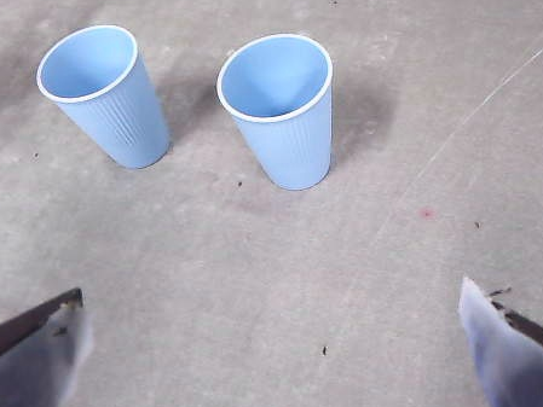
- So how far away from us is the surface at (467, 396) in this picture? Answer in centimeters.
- 34.6 cm
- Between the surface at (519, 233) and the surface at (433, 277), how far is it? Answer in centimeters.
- 7.0 cm
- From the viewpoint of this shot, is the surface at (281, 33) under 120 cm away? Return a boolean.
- true
